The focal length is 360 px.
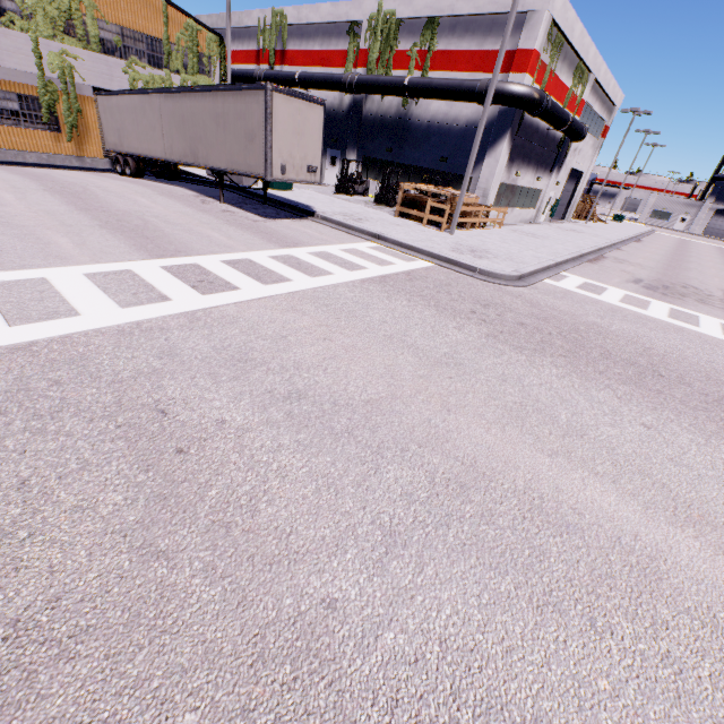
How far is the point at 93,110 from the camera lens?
20.0 meters

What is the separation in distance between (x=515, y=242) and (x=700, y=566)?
17100 mm

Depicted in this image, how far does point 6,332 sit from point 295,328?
394 centimetres

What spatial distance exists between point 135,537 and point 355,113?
98.2 ft

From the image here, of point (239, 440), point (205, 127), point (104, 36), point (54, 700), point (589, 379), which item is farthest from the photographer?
point (104, 36)

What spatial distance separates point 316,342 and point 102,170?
25.5 m

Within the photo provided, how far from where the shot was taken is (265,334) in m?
6.04

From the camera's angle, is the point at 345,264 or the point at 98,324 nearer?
the point at 98,324

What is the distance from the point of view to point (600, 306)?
36.8ft

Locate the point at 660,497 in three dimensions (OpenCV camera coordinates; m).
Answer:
(3.47, 1.57, 4.21)

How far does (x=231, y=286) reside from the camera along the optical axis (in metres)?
7.60

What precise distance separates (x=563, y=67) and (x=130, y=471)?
99.3 feet

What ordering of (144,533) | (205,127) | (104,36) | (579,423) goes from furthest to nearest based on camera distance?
(104,36), (205,127), (579,423), (144,533)

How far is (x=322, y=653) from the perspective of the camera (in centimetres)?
238

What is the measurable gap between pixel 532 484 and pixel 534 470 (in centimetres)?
27

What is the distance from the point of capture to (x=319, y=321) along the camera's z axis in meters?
6.82

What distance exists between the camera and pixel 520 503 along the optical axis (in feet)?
12.4

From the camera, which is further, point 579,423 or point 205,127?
point 205,127

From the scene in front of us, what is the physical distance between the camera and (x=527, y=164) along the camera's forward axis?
959 inches

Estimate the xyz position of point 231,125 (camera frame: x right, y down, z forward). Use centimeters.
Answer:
(-480, -870, 1329)

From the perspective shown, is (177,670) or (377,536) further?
(377,536)

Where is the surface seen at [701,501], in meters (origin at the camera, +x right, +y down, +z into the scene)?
(4.01, 1.65, 4.27)

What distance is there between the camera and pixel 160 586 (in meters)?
2.56
